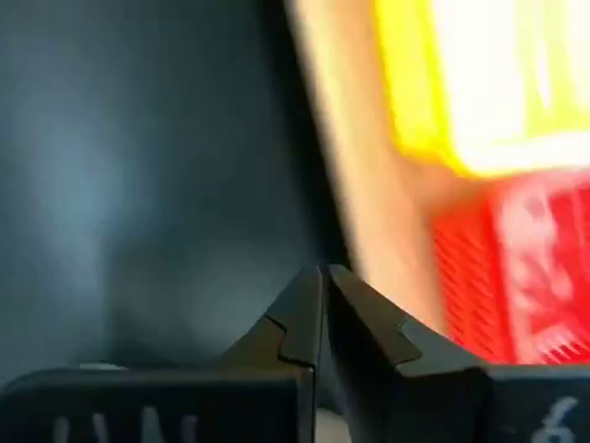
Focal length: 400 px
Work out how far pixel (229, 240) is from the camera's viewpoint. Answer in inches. The depth is 8.8 in.
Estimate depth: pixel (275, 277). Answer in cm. 23.1 cm, roughly.
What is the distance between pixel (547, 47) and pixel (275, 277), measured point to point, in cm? About 19.7 cm apart.
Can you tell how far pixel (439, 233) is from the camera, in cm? The depth is 19.7 cm.
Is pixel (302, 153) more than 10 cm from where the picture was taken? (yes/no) yes
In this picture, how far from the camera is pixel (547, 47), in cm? Pixel (547, 47) sits about 21.7 cm away.
